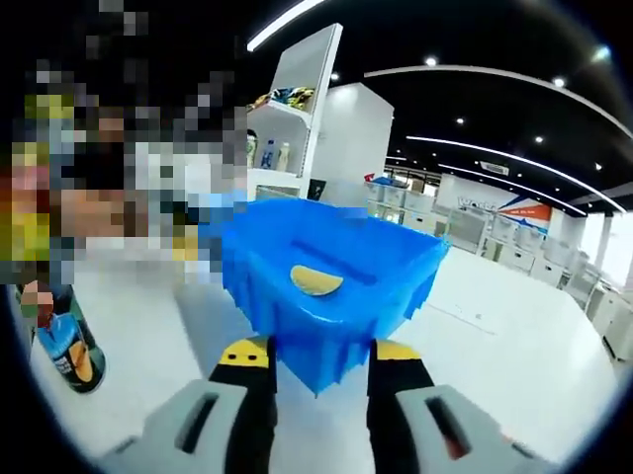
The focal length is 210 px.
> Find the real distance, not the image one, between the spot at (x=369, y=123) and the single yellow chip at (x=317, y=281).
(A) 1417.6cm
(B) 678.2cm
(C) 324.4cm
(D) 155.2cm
C
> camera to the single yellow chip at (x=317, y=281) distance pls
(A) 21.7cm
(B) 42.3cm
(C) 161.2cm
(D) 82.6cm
A
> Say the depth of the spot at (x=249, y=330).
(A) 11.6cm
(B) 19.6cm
B
